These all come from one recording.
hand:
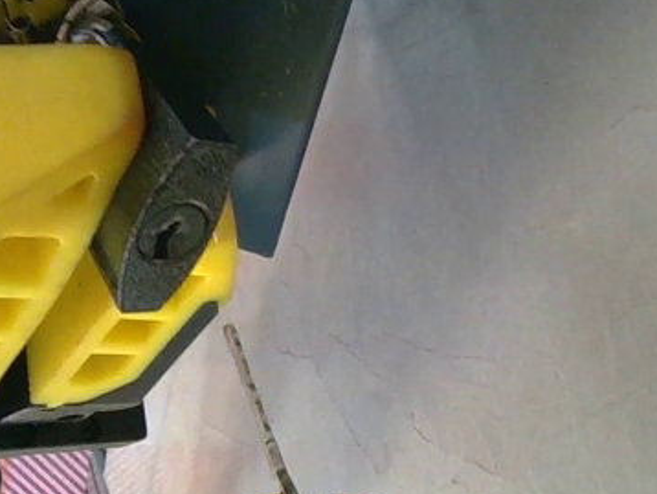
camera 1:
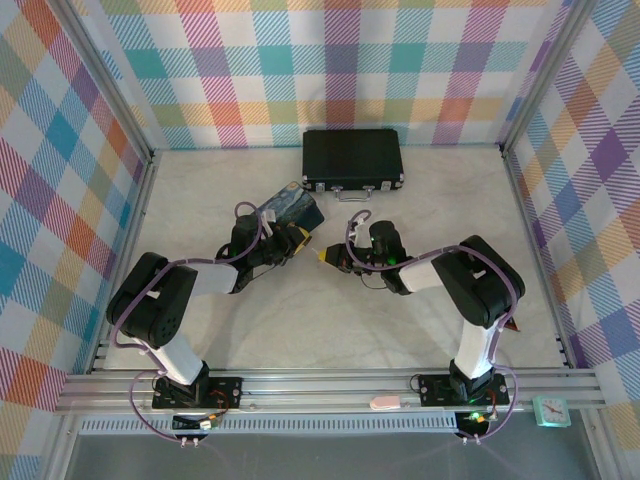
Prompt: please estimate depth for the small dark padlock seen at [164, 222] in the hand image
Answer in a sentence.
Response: Relative to the camera, the small dark padlock seen at [164, 222] in the hand image sits at a depth of 10.3 cm.

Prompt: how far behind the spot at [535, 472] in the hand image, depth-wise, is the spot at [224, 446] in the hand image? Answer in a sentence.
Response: Compared with the spot at [535, 472] in the hand image, the spot at [224, 446] in the hand image is farther from the lens by 18.4 cm.

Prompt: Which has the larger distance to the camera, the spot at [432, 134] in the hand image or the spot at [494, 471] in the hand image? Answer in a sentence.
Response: Of the spot at [432, 134] in the hand image and the spot at [494, 471] in the hand image, the camera is farther from the spot at [432, 134] in the hand image.

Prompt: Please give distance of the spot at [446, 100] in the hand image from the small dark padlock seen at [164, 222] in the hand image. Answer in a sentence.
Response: The straight-line distance between the spot at [446, 100] in the hand image and the small dark padlock seen at [164, 222] in the hand image is 12.1 cm.

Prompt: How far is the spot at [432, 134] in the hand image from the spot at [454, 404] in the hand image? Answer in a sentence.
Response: The spot at [432, 134] in the hand image and the spot at [454, 404] in the hand image sit about 7.6 cm from each other.

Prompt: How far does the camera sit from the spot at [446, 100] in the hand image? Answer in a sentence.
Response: The spot at [446, 100] in the hand image sits 20.4 cm from the camera.

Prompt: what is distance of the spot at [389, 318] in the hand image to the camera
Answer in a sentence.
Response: The z-distance from the camera to the spot at [389, 318] in the hand image is 22.0 cm.

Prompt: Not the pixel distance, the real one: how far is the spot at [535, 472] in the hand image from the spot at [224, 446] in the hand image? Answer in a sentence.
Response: Measured in 3D, the distance from the spot at [535, 472] in the hand image to the spot at [224, 446] in the hand image is 21.3 cm.

